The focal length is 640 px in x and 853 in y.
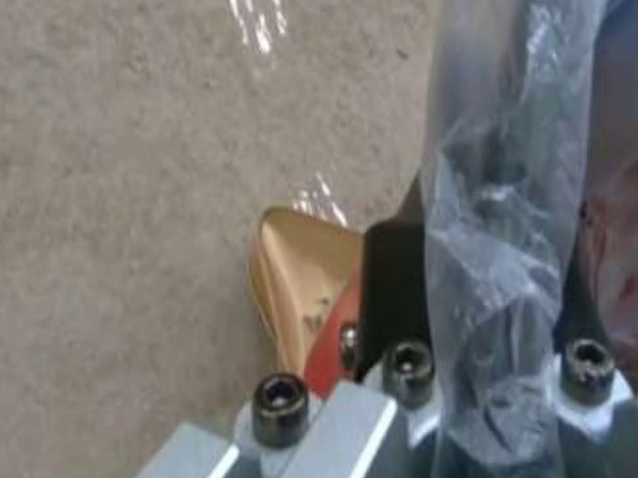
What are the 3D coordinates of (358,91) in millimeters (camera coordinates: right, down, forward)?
(36, -94, 540)

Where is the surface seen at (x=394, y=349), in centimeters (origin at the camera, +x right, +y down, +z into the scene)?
(1.2, 1.3, 9.7)

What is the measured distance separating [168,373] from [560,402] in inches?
14.84

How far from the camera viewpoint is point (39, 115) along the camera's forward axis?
0.469 m

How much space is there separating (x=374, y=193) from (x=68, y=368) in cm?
23.8

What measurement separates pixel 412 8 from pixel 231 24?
166 millimetres

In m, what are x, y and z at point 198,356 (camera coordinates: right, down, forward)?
(-0.079, 0.060, 0.450)

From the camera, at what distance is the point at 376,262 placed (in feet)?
0.379

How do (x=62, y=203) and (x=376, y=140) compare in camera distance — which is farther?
(x=376, y=140)

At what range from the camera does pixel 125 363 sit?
438mm

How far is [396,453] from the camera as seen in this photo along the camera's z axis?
0.281 ft

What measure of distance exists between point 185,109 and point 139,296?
0.374 feet

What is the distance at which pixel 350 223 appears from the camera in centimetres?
50.4

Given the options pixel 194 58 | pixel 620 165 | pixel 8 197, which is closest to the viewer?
pixel 620 165

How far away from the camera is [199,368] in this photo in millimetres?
448

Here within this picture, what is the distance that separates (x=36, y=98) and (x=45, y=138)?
0.078ft

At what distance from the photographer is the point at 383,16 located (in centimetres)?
56.8

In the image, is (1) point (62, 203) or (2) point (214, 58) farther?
(2) point (214, 58)

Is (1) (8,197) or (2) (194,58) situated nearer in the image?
(1) (8,197)

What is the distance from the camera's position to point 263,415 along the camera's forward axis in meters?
0.093

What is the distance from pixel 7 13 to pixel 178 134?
135mm

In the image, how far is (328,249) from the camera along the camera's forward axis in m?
0.408

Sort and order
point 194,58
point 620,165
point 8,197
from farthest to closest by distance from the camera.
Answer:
point 194,58, point 8,197, point 620,165
